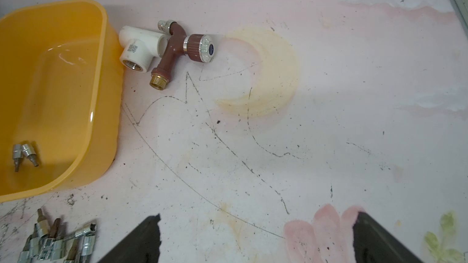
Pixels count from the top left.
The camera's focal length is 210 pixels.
The side of the gripper that the white pipe fitting is on is the left.
Expressed in the hand's own frame, the displacement to the tap at pixel [195, 45] is 8.7 centimeters to the left, 3.1 centimeters up and 23.4 centimeters forward.
To line the gripper up with the white pipe fitting in its own frame, it must move 3.2 centimeters up.
The sideways correction needed to align the end effector with the shallow yellow plastic storage box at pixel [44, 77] is 32.8 centimeters to the left.
Along the tool axis, the white pipe fitting sits beyond the tool tip by 24.2 centimeters.
The gripper's remaining advance to be level with the shallow yellow plastic storage box is 23.9 centimeters.
